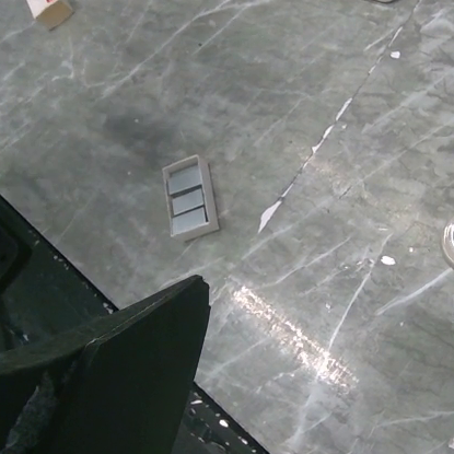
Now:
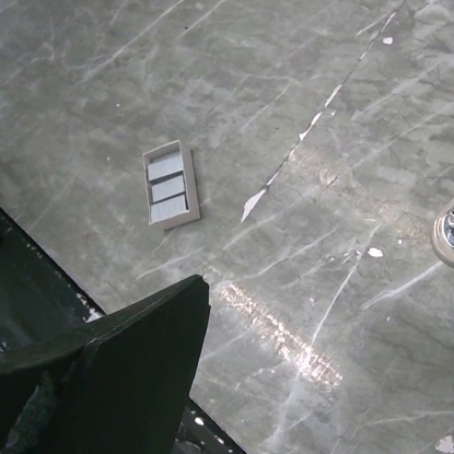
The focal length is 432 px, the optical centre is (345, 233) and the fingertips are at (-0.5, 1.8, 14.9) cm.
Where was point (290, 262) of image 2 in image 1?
[306, 270]
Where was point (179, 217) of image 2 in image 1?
[199, 228]
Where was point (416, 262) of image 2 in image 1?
[427, 269]
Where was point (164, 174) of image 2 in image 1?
[184, 188]
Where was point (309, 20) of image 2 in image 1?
[318, 35]
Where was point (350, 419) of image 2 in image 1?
[367, 420]
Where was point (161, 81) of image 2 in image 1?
[177, 97]
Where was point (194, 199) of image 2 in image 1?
[212, 211]
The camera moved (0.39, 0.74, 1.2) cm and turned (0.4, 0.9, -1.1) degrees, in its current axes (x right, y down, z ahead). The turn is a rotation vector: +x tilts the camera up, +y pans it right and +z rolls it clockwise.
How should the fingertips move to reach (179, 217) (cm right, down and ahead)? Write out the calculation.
Same point in image 1: (199, 228)
Lens distortion: small
With the camera's turn undone = (199, 228) rotated by (-0.4, -0.9, 1.1) degrees = (192, 228)
Shift in x = 192 - 179 = 13 px
Pixels from centre = 192 - 345 = -153 px
Depth = (focal length * move right - pixels from centre * move ahead) / shift = (432 * 0.39 - (-153) * 1.2) / 13 = (168.48 - (-183.6)) / 13 = 352.08 / 13 = 27.1 cm
Right of the camera = (x - centre x) * depth / focal length = (179 - 345) * 27.1 / 432 = -10.4 cm
Down from the camera = (y - centre y) * depth / focal length = (217 - 233) * 27.1 / 432 = -1.0 cm
From the fingertips = (right, down, depth) - fingertips = (-10.4, -1.0, 27.1) - (-0.5, 1.8, 14.9) = (-9.9, -2.8, 12.2) cm
Is that point where the fingertips would close? no
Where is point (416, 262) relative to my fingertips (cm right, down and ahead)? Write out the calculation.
Same point in image 1: (427, 269)
Lens distortion: small
With the camera's turn undone = (427, 269) rotated by (-0.4, -0.9, 1.1) degrees = (419, 273)
Shift in y = 273 - 262 = 11 px
Pixels from centre = 273 - 233 = 40 px
Depth = (focal length * move down - pixels from centre * move ahead) / shift = (432 * 0.74 - 40 * 1.2) / 11 = (319.68 - 48) / 11 = 271.68 / 11 = 24.7 cm
Right of the camera = (x - centre x) * depth / focal length = (416 - 345) * 24.7 / 432 = 4.1 cm
Down from the camera = (y - centre y) * depth / focal length = (262 - 233) * 24.7 / 432 = 1.7 cm
From the fingertips = (right, down, depth) - fingertips = (4.1, 1.7, 24.7) - (-0.5, 1.8, 14.9) = (4.6, -0.1, 9.8) cm
Is that point where the fingertips would close? no
